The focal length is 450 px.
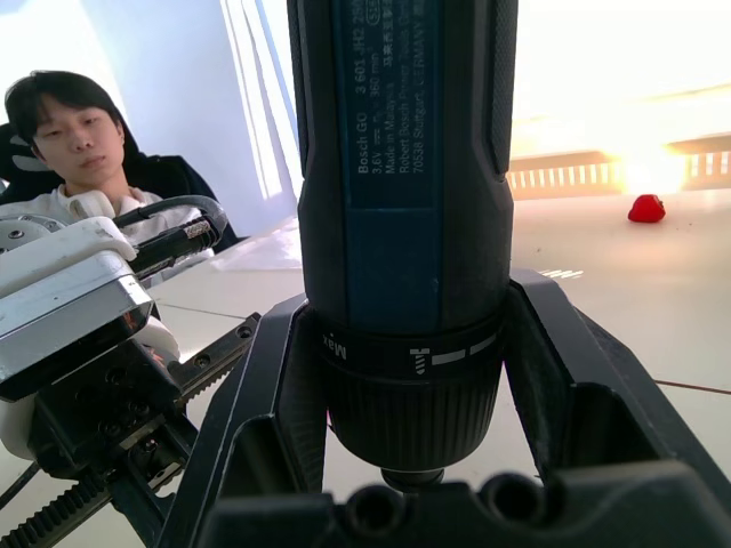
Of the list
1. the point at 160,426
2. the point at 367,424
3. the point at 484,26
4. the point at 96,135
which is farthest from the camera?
the point at 96,135

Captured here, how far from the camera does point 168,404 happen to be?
14.2cm

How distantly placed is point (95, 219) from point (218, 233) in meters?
0.039

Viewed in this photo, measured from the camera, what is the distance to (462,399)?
0.080 meters

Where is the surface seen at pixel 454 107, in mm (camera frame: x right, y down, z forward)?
(12, -23, 62)

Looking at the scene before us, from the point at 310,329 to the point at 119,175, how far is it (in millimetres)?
1020

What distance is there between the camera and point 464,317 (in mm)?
73

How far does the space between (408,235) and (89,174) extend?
3.369 ft

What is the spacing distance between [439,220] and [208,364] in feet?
0.400

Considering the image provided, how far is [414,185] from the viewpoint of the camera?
0.065 metres

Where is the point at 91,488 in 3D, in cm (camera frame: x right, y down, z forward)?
(-8.5, 6.7, 13.8)

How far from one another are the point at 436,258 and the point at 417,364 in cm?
1.9

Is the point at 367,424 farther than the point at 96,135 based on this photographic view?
No

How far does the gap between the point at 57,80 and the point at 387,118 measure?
1047mm

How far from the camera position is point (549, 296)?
0.075 metres

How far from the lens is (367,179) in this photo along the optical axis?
0.066 metres

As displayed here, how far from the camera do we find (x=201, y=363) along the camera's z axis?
16.0 centimetres

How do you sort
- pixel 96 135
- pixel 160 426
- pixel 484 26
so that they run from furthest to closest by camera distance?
1. pixel 96 135
2. pixel 160 426
3. pixel 484 26

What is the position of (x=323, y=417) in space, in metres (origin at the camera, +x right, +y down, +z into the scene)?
(-0.008, 0.028, 0.086)

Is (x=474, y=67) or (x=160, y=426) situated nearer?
(x=474, y=67)

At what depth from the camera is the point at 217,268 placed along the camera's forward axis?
0.710m

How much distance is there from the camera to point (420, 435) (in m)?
0.083

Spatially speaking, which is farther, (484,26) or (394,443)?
(394,443)
